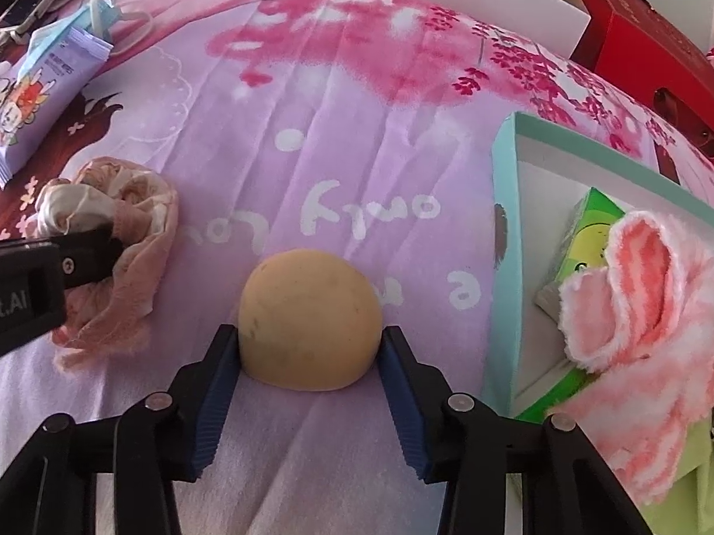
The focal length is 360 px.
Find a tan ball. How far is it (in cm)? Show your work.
Position in the image: (310, 318)
Opposite edges: (238, 320), (381, 320)
Size in pixels = 381 - 238 = 143 px
True size ≈ 4.7 cm
Distance from the camera = focal length * true size / size in pixels = 360 * 4.7 / 143 = 11.8 cm
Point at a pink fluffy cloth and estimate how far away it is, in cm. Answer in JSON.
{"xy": [125, 195], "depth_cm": 13.3}
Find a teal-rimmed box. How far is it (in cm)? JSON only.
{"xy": [547, 166], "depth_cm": 15.6}
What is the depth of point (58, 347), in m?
0.12
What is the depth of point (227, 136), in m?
0.17
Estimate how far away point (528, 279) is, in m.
0.13
